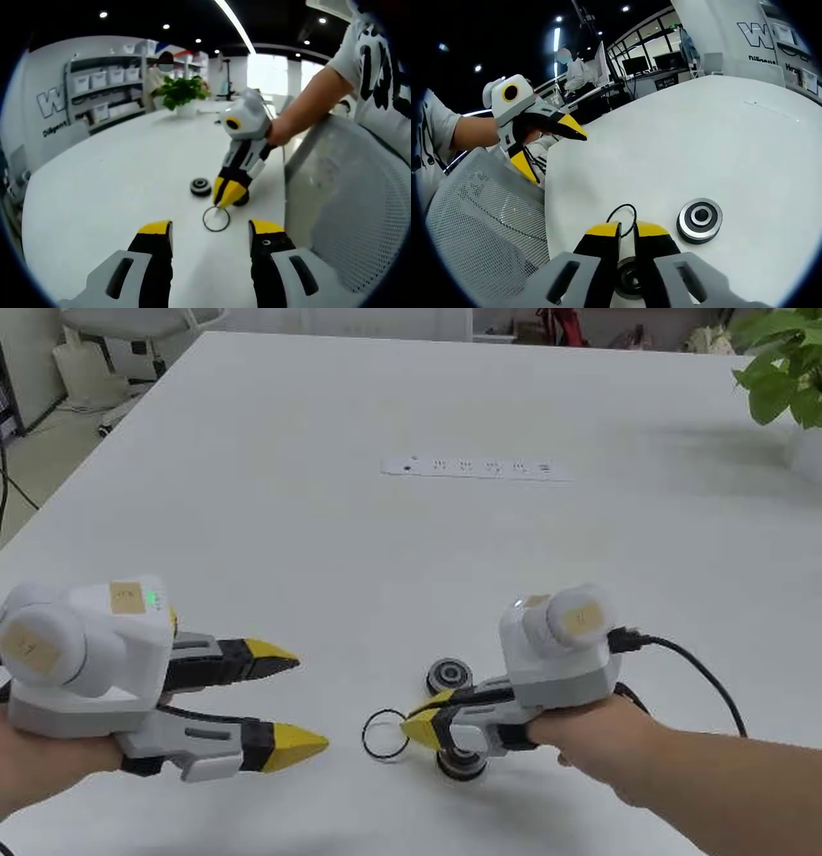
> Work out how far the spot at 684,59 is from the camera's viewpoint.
176 centimeters.
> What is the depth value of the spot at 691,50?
151 centimeters.
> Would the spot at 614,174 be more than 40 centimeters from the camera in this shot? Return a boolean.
False
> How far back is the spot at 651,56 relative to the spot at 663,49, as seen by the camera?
45 centimeters.
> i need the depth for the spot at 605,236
8 centimeters.
